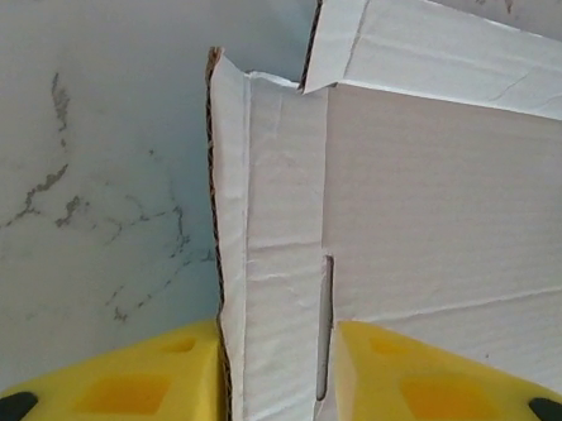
> Depth to the point at (177, 172), please. Use millimeters.
109
> What is the depth value of the point at (190, 76)? Use millimeters.
109
> what depth is the point at (128, 39) at
Use millimeters.
101
> In this image, which is closer: the point at (68, 161) or the point at (353, 223)?
point at (68, 161)
> I want to know how far the point at (180, 175) is from the camera. Use millimeters.
110
> How far away does the point at (5, 204) sit from the point where this was shot? Use millimeters.
92
